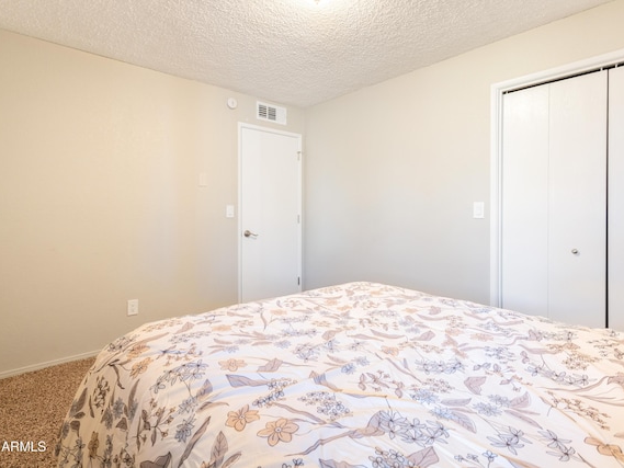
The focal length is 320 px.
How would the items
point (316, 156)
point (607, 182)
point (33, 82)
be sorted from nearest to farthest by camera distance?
point (607, 182) < point (33, 82) < point (316, 156)

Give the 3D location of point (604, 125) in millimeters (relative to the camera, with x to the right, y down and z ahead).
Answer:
(1699, -629, 1833)

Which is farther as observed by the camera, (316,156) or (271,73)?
(316,156)

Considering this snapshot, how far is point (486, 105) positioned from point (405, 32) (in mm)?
764

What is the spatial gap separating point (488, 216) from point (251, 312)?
5.92 feet

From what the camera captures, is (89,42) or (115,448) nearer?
(115,448)

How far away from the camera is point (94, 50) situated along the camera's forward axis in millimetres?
2372

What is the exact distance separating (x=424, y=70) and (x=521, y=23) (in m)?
0.71

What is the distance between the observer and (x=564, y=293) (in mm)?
2007

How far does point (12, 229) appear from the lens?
2181 mm

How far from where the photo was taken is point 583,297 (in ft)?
6.36

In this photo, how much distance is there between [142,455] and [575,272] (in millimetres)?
2379

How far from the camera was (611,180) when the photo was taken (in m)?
1.82

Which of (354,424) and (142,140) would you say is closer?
(354,424)

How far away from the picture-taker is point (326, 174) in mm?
3457

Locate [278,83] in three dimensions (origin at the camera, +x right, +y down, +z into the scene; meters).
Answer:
(-0.30, -1.36, 2.93)

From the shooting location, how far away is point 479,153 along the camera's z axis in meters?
2.30

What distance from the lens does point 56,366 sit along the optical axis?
91.3 inches

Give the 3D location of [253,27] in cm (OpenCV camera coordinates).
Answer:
(-37, -132, 207)

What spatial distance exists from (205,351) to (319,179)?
9.01ft

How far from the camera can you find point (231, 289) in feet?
10.4

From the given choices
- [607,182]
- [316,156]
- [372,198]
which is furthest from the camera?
[316,156]

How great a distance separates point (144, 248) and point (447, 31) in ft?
9.02
